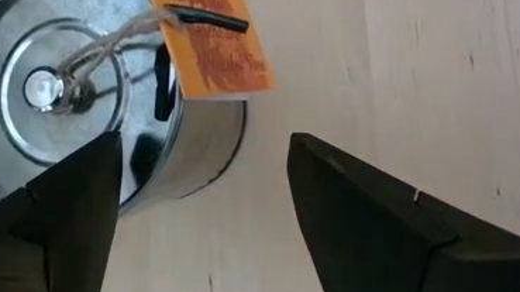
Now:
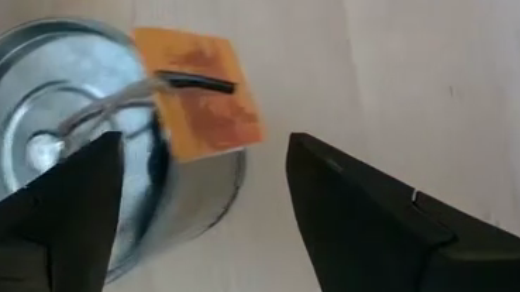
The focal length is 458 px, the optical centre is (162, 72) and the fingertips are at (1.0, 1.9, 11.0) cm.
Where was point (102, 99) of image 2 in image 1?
[106, 36]
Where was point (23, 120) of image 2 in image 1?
[22, 58]
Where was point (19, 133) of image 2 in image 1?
[18, 71]
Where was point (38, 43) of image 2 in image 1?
out of view
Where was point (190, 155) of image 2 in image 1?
[197, 94]
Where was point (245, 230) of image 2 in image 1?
[246, 192]
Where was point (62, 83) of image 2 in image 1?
[65, 22]
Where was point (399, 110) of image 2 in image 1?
[411, 81]
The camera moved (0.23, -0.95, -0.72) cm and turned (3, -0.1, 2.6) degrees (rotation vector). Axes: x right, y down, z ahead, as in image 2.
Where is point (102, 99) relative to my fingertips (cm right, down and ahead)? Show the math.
Match in image 1: (106, 36)
Lens distortion: small
Without the rotation = (106, 36) rotated by (-3, 0.1, -2.6) degrees = (106, 63)
Shift in y = 63 - 99 = -36 px
Pixels from centre = 63 - 72 = -9 px
Depth = (focal length · move down - pixels from centre · move ahead) / shift = (458 · (-0.95) - (-9) · (-0.72)) / (-36) = (-435.1 - 6.48) / (-36) = -441.58 / (-36) = 12.3 cm
Right of the camera = (x - centre x) · depth / focal length = (102 - 162) · 12.3 / 458 = -1.6 cm
Down from the camera = (y - centre y) · depth / focal length = (99 - 72) · 12.3 / 458 = 0.7 cm
From the fingertips = (right, down, depth) - fingertips = (-1.6, 0.7, 12.3) - (1.0, 1.9, 11.0) = (-2.6, -1.2, 1.3) cm
Between the fingers? no
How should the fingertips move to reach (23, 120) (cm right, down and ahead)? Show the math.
Match in image 1: (22, 58)
Lens distortion: small
Without the rotation = (22, 58) rotated by (-3, 0.1, -2.6) degrees = (23, 88)
Shift in y = 88 - 120 = -32 px
Pixels from centre = 88 - 72 = 16 px
Depth = (focal length · move down - pixels from centre · move ahead) / shift = (458 · (-0.95) - 16 · (-0.72)) / (-32) = (-435.1 - (-11.52)) / (-32) = -423.58 / (-32) = 13.2 cm
Right of the camera = (x - centre x) · depth / focal length = (23 - 162) · 13.2 / 458 = -4.0 cm
Down from the camera = (y - centre y) · depth / focal length = (120 - 72) · 13.2 / 458 = 1.4 cm
From the fingertips = (right, down, depth) - fingertips = (-4.0, 1.4, 13.2) - (1.0, 1.9, 11.0) = (-5.0, -0.5, 2.2) cm
Between the fingers? no
